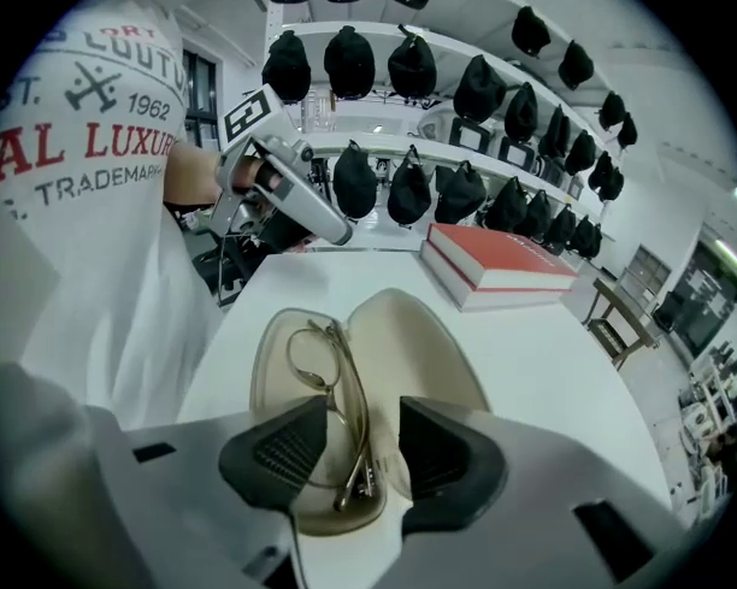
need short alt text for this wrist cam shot Gripper over an open glasses case on a white table
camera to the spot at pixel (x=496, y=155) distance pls 654 mm
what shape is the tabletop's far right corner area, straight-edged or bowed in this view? The table's right edge looks bowed outward in this view.
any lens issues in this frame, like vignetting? Yes, dark corners and fisheye distortion
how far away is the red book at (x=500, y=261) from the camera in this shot 207 mm
